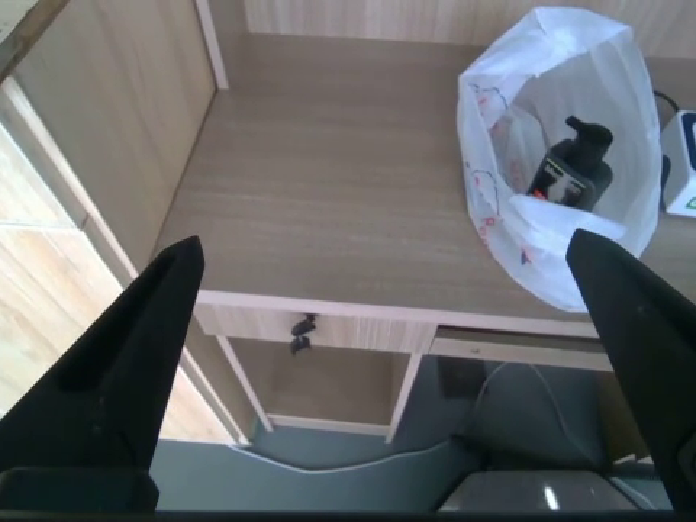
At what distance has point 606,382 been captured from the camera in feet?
3.820

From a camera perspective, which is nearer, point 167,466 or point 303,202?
point 303,202

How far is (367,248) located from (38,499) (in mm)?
483

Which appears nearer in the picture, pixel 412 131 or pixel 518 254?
pixel 518 254

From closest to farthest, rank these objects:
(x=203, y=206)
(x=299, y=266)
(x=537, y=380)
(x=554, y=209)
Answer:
(x=554, y=209) → (x=299, y=266) → (x=203, y=206) → (x=537, y=380)

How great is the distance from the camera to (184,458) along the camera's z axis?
1085mm

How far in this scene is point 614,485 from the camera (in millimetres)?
1063

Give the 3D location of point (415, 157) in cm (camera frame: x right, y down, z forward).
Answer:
(8.4, -13.1, 62.5)

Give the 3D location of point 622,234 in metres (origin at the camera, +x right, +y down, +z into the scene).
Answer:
(0.243, -0.023, 0.435)

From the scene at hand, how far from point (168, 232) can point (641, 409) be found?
1.715 feet

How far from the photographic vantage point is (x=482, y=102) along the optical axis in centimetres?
61.9

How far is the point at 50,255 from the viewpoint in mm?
446

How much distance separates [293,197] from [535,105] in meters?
0.335

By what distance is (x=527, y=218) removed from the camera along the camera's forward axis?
452 millimetres

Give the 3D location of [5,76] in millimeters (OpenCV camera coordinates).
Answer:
(-217, -117, 302)

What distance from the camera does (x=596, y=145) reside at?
0.458 m

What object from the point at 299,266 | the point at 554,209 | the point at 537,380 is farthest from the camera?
the point at 537,380

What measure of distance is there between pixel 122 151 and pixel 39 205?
9.5 centimetres

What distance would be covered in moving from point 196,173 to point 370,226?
0.229 metres

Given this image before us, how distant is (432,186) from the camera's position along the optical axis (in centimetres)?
59.7

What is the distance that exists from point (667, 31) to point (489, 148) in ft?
1.495

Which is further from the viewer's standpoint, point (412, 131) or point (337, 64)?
point (337, 64)

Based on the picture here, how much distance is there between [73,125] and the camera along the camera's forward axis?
37.3 cm
